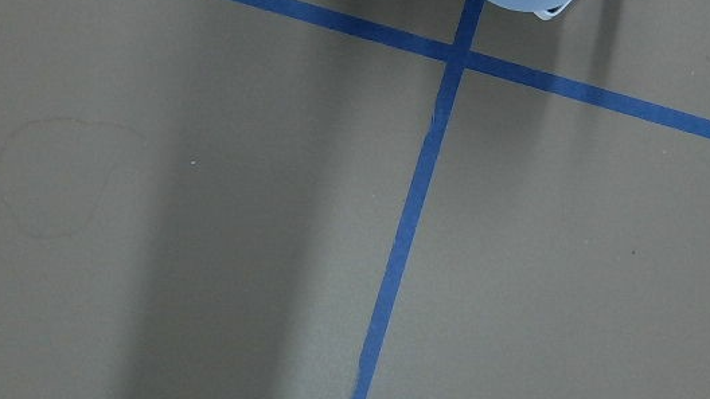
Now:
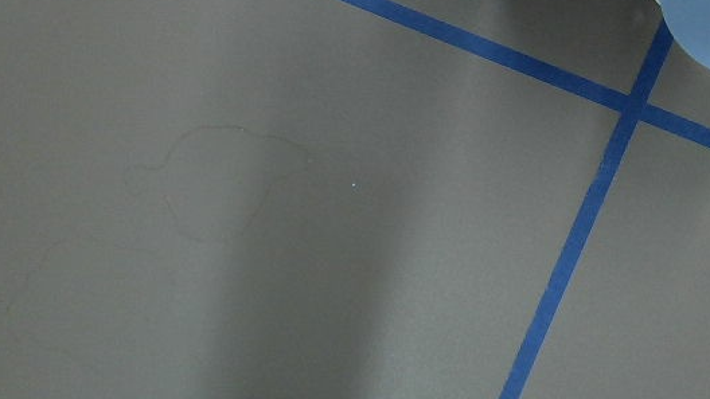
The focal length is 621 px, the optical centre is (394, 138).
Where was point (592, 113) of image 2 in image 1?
[419, 66]
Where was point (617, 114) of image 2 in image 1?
[443, 64]
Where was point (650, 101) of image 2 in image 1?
[473, 48]
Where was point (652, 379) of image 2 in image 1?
[506, 317]
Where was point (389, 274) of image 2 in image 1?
[239, 248]
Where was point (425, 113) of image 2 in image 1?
[256, 83]
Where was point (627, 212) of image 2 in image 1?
[463, 159]
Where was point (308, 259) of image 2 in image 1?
[156, 243]
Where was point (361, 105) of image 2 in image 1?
[191, 82]
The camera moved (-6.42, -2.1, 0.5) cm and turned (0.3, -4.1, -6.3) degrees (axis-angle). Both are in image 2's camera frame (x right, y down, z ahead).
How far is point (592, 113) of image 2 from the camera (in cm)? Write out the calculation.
In image 1: (419, 66)
Lens distortion: small
Corrected for the turn = (419, 66) rotated by (-0.3, 4.1, 6.3) degrees = (471, 75)
Parallax in x = 471 - 592 = -121 px
Pixels from centre = 471 - 394 = 77 px
Depth = (focal length × move right - pixels from centre × move ahead) / parallax = (621 × (-6.42) - 77 × 0.5) / (-121) = (-3986.82 - 38.5) / (-121) = -4025.32 / (-121) = 33.3 cm
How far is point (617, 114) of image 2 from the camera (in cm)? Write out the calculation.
In image 1: (443, 64)
Lens distortion: small
Corrected for the turn = (443, 64) rotated by (-0.3, 4.1, 6.3) degrees = (496, 75)
Parallax in x = 496 - 617 = -121 px
Pixels from centre = 496 - 394 = 102 px
Depth = (focal length × move right - pixels from centre × move ahead) / parallax = (621 × (-6.42) - 102 × 0.5) / (-121) = (-3986.82 - 51) / (-121) = -4037.82 / (-121) = 33.4 cm
